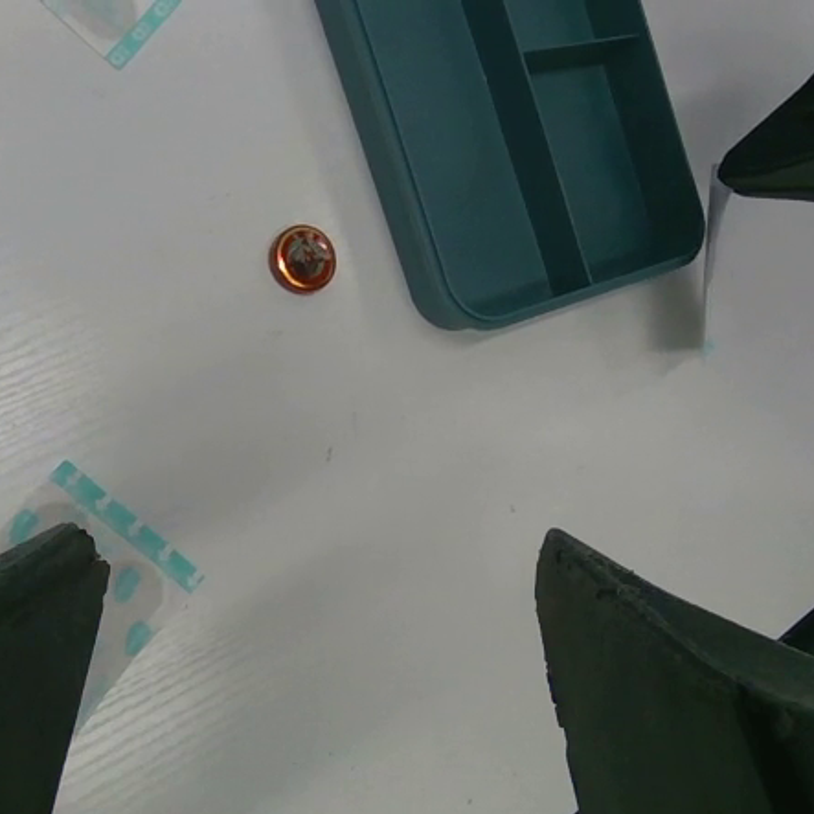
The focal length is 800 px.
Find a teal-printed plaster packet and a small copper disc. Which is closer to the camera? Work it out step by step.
Teal-printed plaster packet: at (713, 230), depth: about 40.2 cm
Small copper disc: at (302, 258), depth: about 30.6 cm
Compare the depths: 30.6 < 40.2
Closer: small copper disc
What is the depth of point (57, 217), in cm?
27.5
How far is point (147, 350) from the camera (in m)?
0.286
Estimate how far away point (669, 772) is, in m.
0.086
